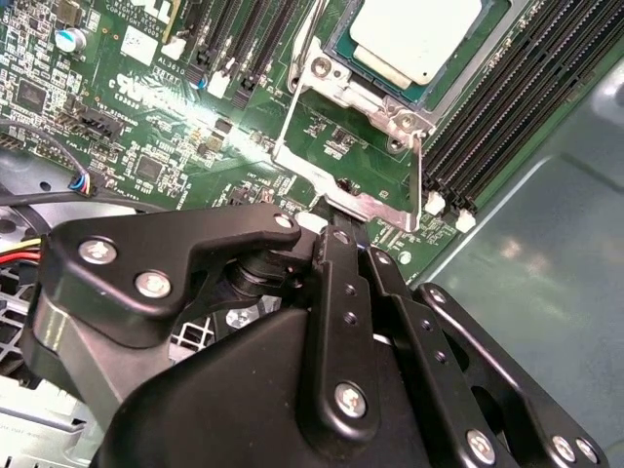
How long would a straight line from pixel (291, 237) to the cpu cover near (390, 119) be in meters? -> 0.096 m
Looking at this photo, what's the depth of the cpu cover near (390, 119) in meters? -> 0.179 m
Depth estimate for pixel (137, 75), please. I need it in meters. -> 0.171 m
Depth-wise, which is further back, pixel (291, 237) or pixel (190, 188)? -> pixel (190, 188)
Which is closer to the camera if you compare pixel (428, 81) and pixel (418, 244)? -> pixel (428, 81)
